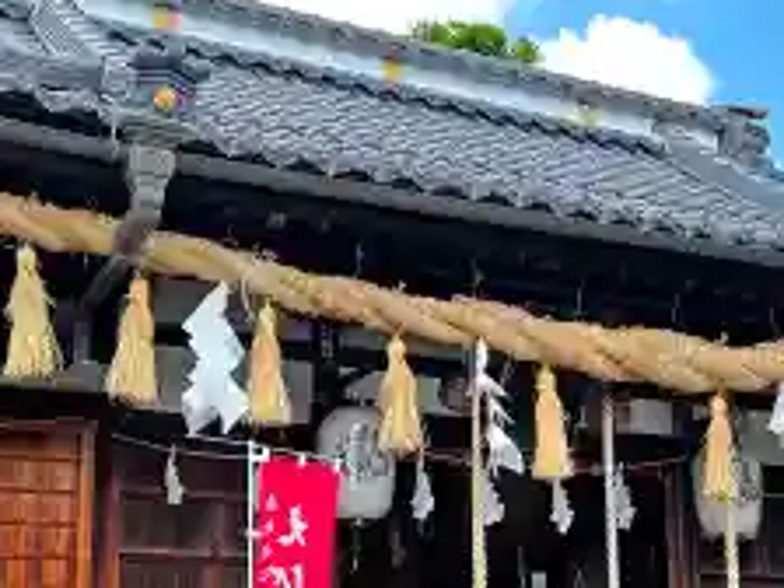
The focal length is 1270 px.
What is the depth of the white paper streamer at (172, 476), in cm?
759.2
